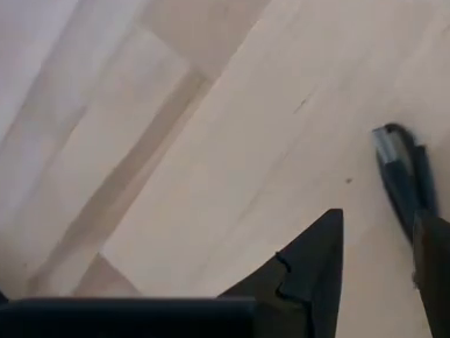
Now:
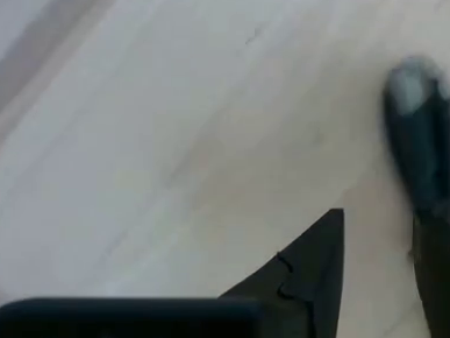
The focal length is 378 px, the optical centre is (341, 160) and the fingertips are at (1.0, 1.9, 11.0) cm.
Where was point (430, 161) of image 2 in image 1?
[415, 196]
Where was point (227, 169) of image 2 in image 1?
[283, 204]
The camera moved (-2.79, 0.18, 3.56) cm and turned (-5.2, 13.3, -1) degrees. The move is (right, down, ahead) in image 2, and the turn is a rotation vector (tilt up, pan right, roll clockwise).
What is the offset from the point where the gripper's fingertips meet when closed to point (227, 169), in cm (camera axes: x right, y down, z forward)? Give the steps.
Match in image 1: (283, 204)
Lens distortion: small
Without the rotation = (283, 204) rotated by (5.2, -13.3, 1) degrees = (188, 169)
Disparity in x = 188 - 227 = -39 px
Pixels from centre = 188 - 341 = -153 px
Depth = (focal length × move right - pixels from centre × move ahead) / disparity = (378 × (-2.79) - (-153) × 3.56) / (-39) = (-1054.62 - (-544.68)) / (-39) = -509.94 / (-39) = 13.1 cm
Right of the camera = (x - centre x) × depth / focal length = (227 - 341) × 13.1 / 378 = -4.0 cm
Down from the camera = (y - centre y) × depth / focal length = (169 - 160) × 13.1 / 378 = 0.3 cm
From the fingertips = (right, down, depth) - fingertips = (-4.0, 0.3, 13.1) - (1.0, 1.9, 11.0) = (-5.0, -1.6, 2.1) cm
Would the fingertips close on that exact spot? no
